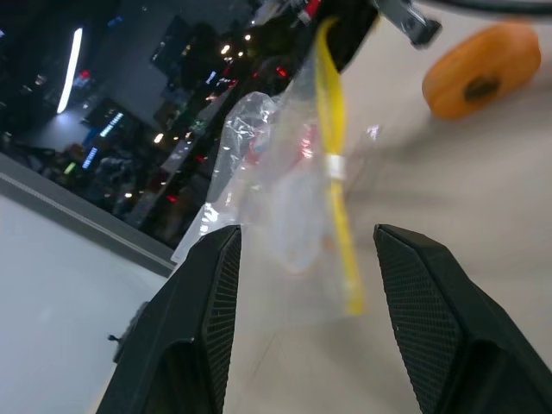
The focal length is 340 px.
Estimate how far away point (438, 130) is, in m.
0.265
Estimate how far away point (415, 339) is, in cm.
7.5
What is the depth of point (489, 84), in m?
0.230
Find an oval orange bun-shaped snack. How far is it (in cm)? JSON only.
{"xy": [492, 64], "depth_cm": 22.1}
